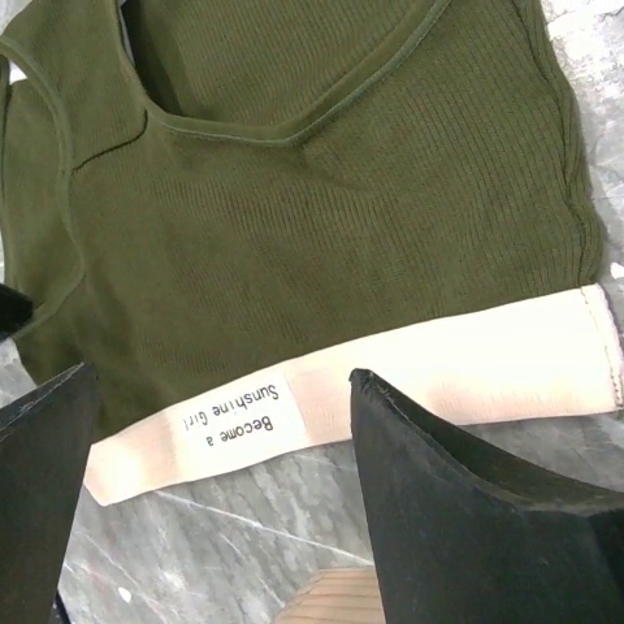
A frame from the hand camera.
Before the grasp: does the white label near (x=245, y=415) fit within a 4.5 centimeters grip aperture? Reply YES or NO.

YES.

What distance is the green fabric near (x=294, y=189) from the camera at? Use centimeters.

21 centimeters.

